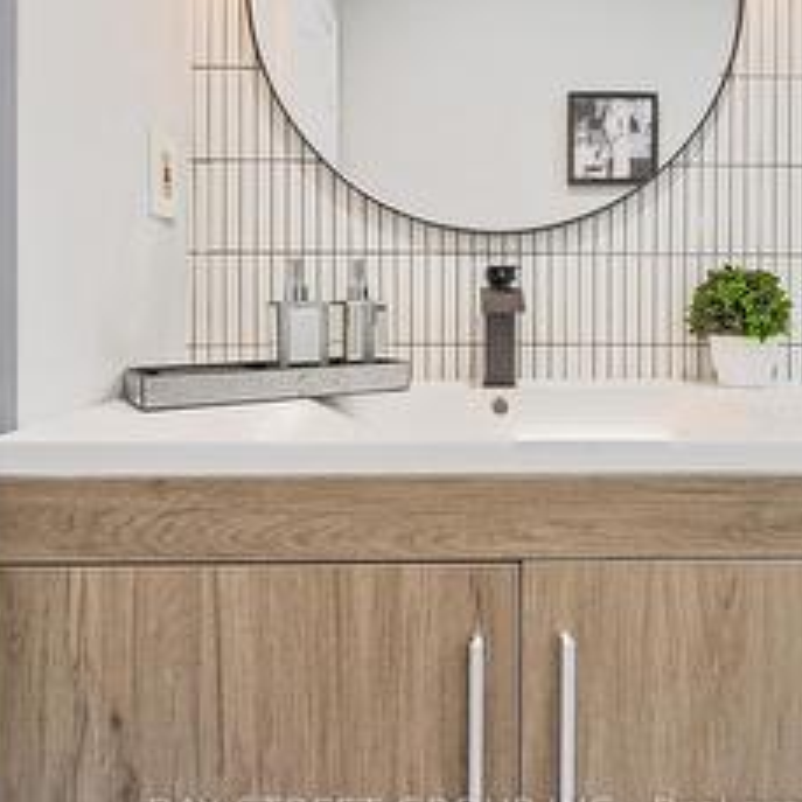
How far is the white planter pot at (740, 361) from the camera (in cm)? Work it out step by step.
Opposite edges: (706, 354), (782, 354)
Actual size ≈ 11.2 cm
Apparent size = 782 − 706 = 76 px
Focal length ≈ 860 px
Distance from the camera = focal length × actual size / apparent size = 860 × 11.2 / 76 = 126.7 cm
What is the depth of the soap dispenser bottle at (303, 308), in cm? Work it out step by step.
Opposite edges: (299, 258), (301, 366)
Actual size ≈ 13.6 cm
Apparent size = √((301 − 299)² + (366 − 258)²) = 108 px
Distance from the camera = focal length × actual size / apparent size = 860 × 13.6 / 108 = 108.3 cm
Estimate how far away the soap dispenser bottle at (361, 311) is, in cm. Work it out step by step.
Opposite edges: (363, 260), (356, 362)
Actual size ≈ 14.0 cm
Apparent size = √((363 − 356)² + (362 − 260)²) = 102 px
Distance from the camera = focal length × actual size / apparent size = 860 × 14.0 / 102 = 118.0 cm
